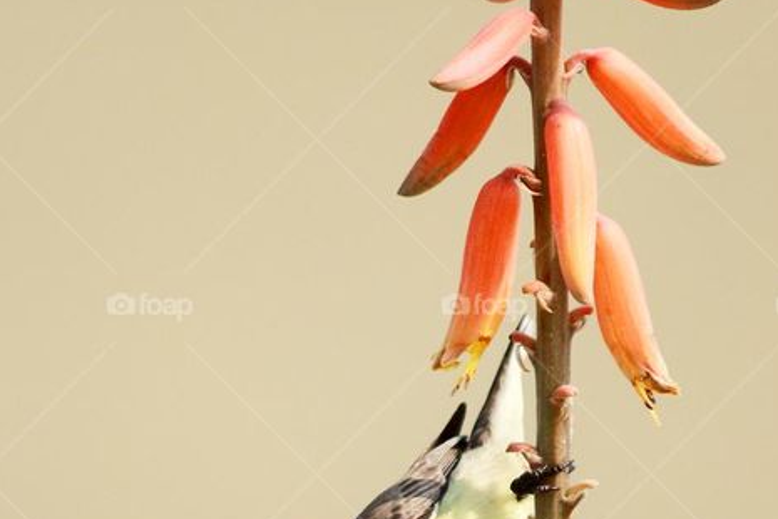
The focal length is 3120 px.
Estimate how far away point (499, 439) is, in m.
0.576
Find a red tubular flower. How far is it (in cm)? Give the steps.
Position in the image: (484, 273)
Edge pixels: (464, 375), (511, 169)
Size in pixels = √((511 - 464)² + (375 - 169)²) = 211 px
Physical size ≈ 3.3 cm
Depth = focal length × physical size / size in pixels = 3120 × 3.3 / 211 = 48.8 cm
